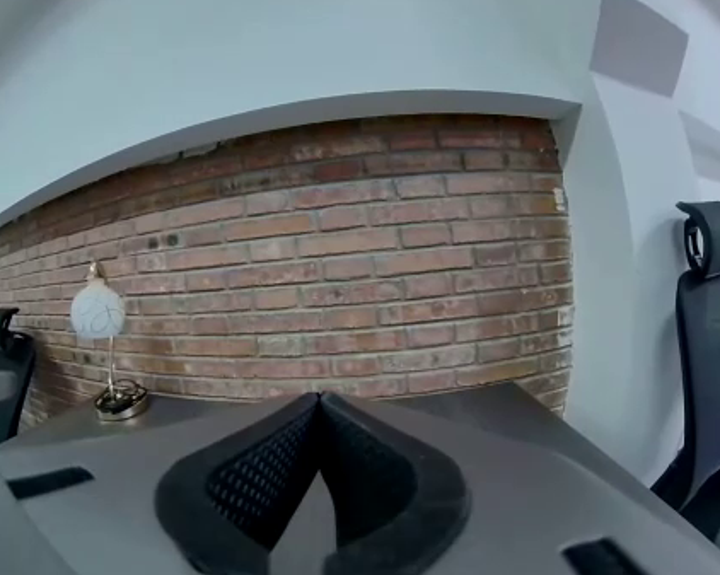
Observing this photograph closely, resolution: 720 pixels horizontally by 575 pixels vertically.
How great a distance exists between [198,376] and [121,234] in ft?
1.586

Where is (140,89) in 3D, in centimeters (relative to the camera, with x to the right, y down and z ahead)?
(-53.4, -50.2, 40.0)

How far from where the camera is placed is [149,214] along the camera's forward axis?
1.837ft

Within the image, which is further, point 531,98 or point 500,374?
point 500,374

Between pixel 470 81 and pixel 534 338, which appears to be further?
pixel 534 338

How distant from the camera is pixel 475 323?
2.009 feet

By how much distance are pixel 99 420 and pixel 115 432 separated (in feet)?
0.308

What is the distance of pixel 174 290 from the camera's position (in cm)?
58.1

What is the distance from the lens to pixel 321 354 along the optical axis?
0.606 metres

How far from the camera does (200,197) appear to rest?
1.847 feet

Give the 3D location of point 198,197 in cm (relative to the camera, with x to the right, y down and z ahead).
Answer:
(-41.3, -23.5, 56.3)

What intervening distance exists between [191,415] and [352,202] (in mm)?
654

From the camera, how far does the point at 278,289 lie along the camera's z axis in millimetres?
590

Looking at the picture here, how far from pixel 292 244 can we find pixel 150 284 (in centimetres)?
43.1

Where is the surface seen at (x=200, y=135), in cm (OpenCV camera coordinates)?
(-35.6, -34.9, 46.2)

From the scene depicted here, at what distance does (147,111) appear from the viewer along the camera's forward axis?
0.408 m

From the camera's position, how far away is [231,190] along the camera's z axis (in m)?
0.565

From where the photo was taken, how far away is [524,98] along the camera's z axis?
45.6 cm

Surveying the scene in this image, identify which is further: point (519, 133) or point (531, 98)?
point (519, 133)

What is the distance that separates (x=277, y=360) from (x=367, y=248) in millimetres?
352

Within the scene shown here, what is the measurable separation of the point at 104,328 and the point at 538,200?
42.81 inches
